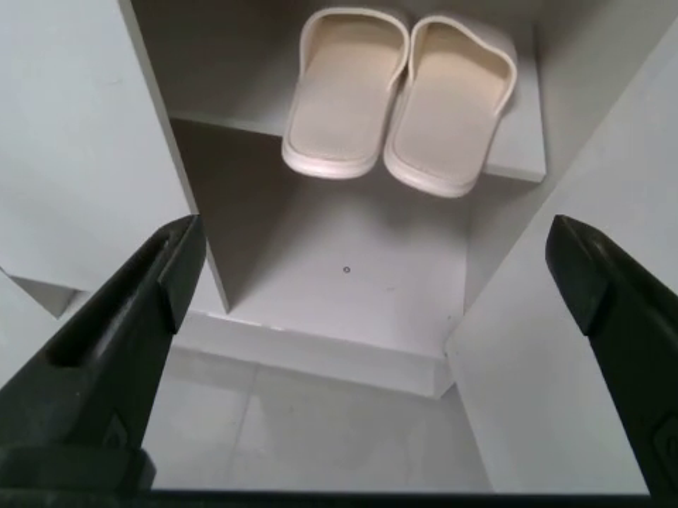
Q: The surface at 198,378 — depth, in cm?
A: 61.0 centimeters
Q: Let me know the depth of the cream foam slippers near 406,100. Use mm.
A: 353 millimeters
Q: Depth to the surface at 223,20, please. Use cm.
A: 41.0 centimeters
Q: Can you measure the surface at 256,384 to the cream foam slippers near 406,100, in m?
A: 0.420 meters
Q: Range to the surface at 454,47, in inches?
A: 15.3 inches
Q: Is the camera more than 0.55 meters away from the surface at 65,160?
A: no
